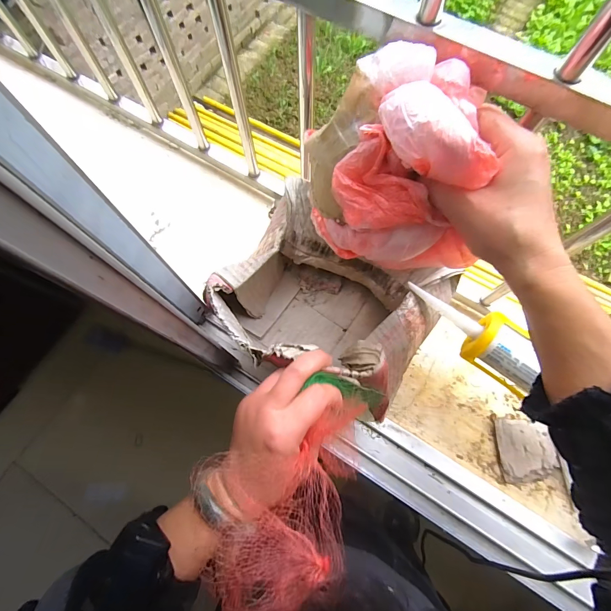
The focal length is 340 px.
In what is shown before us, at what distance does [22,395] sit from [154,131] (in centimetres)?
151.4

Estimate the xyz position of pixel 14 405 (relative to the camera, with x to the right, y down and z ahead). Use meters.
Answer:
(-1.268, 0.433, 1.486)

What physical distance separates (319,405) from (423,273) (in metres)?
0.232

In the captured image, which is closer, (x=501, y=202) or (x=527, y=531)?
(x=501, y=202)

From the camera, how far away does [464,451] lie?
1.394ft

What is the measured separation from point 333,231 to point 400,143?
0.096m

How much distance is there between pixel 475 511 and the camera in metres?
0.378

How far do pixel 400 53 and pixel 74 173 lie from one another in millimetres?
215

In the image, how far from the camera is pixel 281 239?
0.404m

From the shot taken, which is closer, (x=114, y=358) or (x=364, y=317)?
(x=364, y=317)

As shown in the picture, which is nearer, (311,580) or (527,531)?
(311,580)

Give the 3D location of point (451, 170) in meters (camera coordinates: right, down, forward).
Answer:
(0.094, -0.087, 0.221)

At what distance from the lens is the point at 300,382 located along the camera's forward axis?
282 millimetres

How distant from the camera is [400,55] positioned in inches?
8.87

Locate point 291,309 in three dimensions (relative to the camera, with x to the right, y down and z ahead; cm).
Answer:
(-1.9, 0.6, 47.1)

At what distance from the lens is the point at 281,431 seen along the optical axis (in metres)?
0.264

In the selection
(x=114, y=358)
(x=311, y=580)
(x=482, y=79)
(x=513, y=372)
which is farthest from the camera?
(x=114, y=358)

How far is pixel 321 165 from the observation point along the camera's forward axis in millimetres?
273

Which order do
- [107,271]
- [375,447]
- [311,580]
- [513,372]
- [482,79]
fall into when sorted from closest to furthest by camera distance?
[107,271] < [311,580] < [482,79] < [513,372] < [375,447]

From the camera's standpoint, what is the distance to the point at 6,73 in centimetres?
65.7

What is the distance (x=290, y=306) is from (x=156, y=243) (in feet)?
0.761

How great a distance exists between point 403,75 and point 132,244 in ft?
0.729

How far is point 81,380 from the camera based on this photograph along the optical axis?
1.751m
